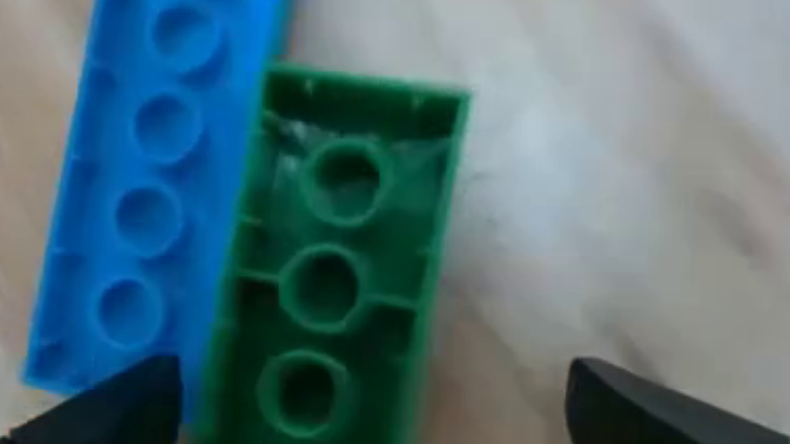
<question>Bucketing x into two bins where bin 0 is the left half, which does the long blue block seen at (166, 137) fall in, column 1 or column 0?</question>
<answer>column 0</answer>
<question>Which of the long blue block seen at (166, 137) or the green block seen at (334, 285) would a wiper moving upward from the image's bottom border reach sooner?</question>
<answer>the green block</answer>
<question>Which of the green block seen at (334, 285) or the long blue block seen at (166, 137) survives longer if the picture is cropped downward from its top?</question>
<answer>the green block</answer>
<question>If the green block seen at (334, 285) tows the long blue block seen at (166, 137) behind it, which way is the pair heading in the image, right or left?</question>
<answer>right</answer>
